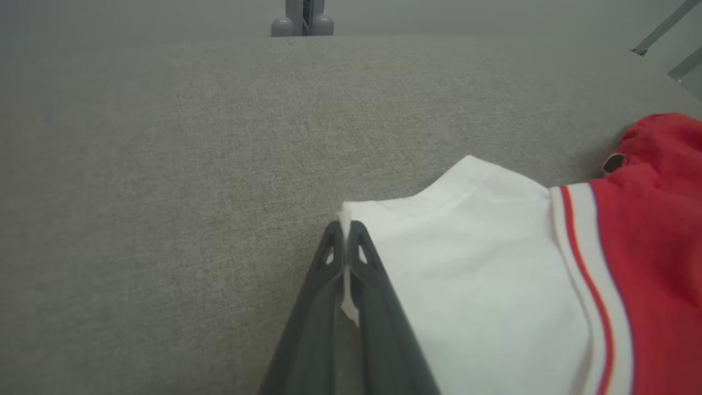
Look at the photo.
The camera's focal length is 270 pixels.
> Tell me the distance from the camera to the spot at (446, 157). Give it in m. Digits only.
0.180
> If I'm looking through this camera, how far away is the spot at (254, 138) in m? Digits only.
0.164
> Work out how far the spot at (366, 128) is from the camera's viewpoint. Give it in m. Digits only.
0.183
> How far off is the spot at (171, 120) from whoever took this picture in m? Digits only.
0.163
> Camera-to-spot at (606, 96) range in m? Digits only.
0.274
